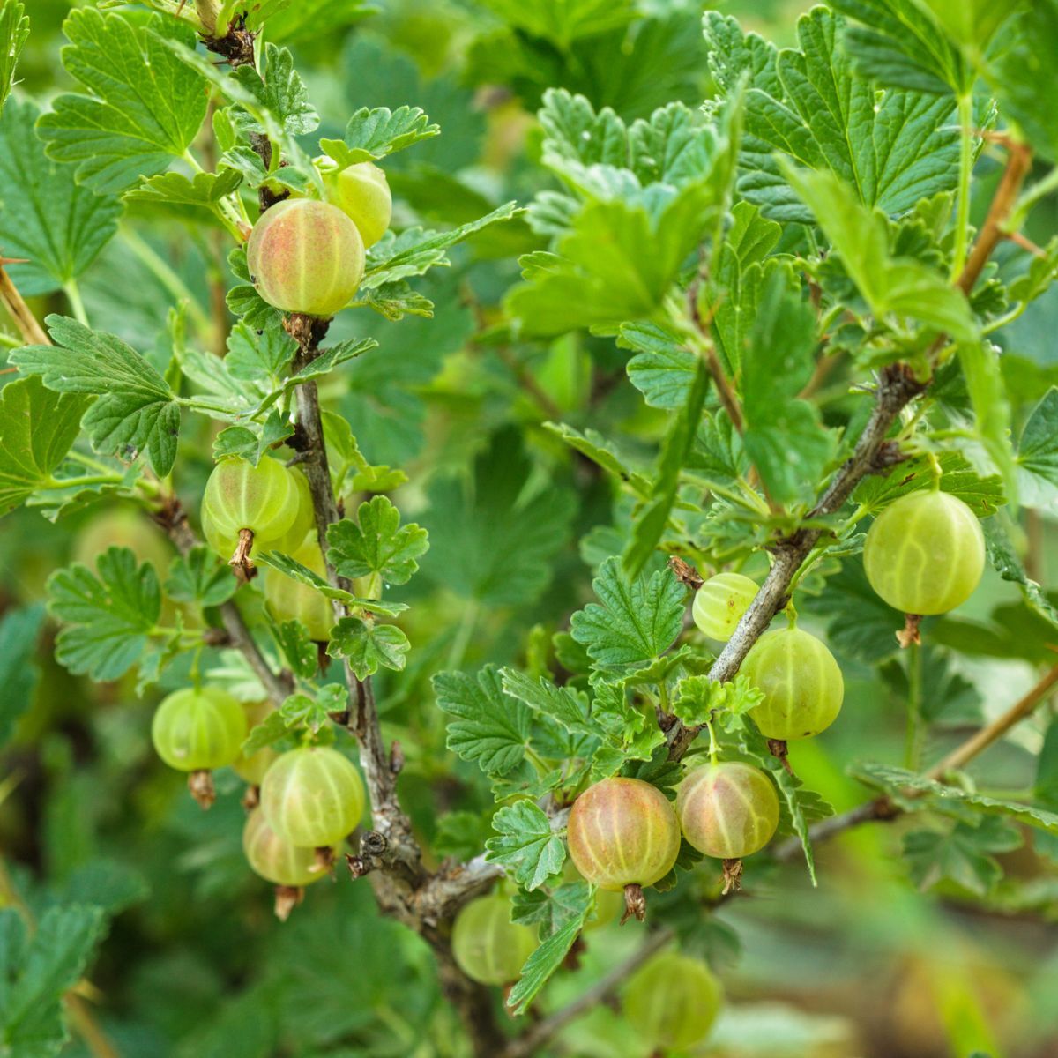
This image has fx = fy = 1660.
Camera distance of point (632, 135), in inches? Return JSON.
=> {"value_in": 9.0}
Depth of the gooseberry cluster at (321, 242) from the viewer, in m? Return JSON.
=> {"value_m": 0.237}
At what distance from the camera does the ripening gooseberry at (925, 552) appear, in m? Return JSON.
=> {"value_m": 0.235}
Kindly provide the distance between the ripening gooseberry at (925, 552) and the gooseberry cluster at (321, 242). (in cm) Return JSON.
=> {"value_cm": 9.7}
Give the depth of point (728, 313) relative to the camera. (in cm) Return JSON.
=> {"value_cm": 25.0}
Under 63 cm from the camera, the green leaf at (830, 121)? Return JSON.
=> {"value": true}
